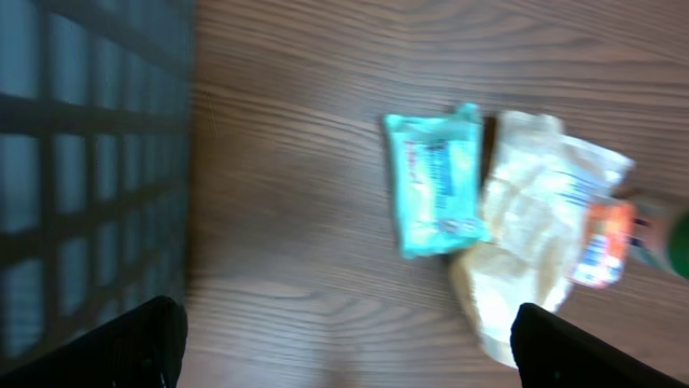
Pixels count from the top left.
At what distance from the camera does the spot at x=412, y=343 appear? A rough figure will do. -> 35 centimeters
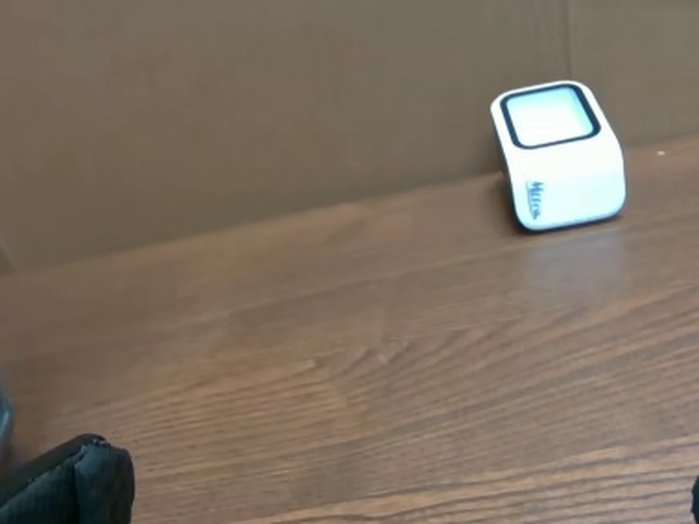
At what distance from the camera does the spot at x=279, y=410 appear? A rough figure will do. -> 38 centimeters
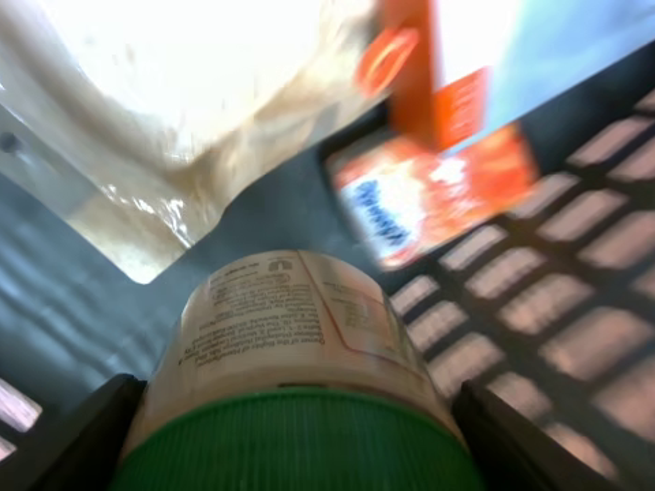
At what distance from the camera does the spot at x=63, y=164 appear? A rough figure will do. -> 16 centimeters
